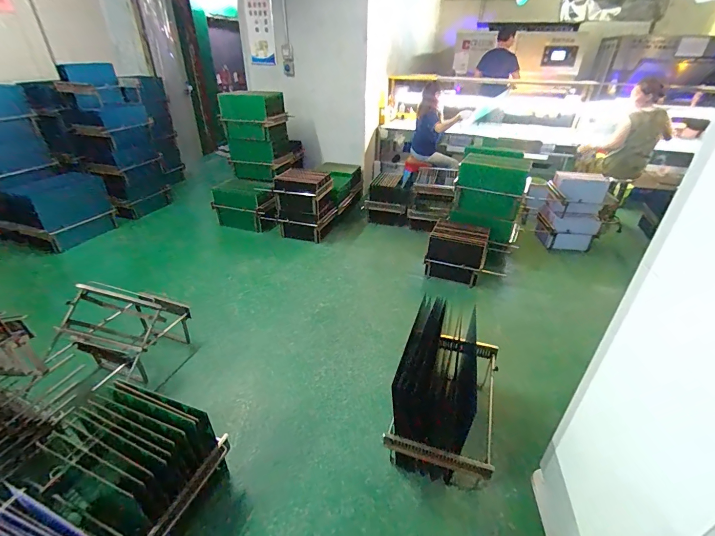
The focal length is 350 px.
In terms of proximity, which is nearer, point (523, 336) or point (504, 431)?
point (504, 431)

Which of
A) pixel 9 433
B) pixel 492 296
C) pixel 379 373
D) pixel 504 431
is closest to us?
pixel 9 433

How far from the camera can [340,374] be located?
2088 millimetres

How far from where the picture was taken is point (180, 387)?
1955 mm

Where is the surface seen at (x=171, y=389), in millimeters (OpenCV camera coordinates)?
(-1030, 671, 1943)

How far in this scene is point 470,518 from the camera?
57.14 inches

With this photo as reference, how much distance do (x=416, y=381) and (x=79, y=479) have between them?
1.33m

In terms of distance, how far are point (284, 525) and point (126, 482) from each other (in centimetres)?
62.6

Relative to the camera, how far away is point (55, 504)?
1.29 m

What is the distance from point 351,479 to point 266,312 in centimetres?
136.5

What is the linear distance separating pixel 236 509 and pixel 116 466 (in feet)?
1.69

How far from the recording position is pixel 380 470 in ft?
5.30

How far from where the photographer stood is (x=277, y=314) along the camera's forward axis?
2597mm

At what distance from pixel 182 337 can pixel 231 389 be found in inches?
22.48

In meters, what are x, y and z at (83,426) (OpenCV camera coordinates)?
(-1.127, 0.653, 1.444)

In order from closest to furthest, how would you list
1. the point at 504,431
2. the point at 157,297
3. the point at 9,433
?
the point at 9,433, the point at 504,431, the point at 157,297

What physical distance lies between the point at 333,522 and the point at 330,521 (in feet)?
0.04

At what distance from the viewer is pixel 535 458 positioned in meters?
1.65

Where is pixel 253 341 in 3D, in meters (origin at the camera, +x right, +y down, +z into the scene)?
(-0.692, 0.490, 2.343)

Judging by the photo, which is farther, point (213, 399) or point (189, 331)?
point (189, 331)

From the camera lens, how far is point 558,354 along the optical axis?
220.1 centimetres

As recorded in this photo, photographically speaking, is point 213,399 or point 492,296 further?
point 492,296

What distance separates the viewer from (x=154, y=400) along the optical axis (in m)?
1.41
